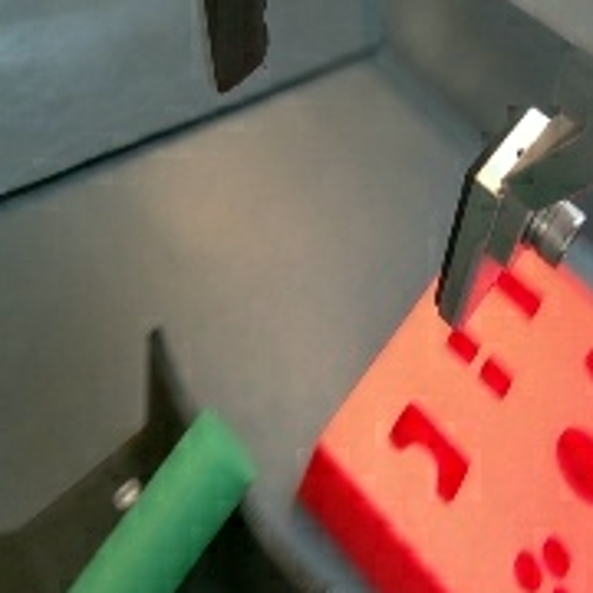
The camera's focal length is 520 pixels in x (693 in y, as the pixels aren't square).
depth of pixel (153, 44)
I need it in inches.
That's 16.3 inches.

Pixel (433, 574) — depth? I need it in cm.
Estimated at 24.9 centimeters.

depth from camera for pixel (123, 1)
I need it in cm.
Close to 39.9 centimeters.

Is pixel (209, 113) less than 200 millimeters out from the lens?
no

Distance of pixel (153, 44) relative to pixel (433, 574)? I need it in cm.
About 35.5 centimeters, straight-line.

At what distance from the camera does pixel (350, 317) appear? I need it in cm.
Estimated at 38.1 centimeters.

